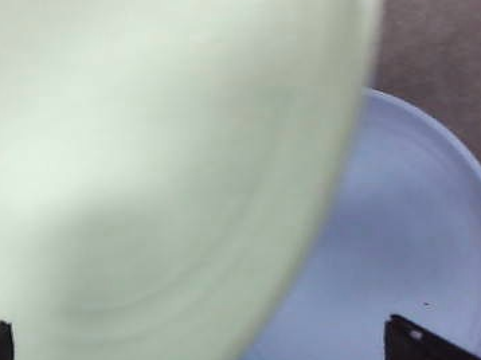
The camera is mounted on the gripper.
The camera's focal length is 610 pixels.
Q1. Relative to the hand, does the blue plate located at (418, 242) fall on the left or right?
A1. right

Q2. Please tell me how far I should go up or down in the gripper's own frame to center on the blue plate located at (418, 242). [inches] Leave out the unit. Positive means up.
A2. -1.9

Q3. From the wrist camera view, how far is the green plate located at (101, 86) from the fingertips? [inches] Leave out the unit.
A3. 3.8

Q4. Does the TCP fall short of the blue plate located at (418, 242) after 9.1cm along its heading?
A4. yep

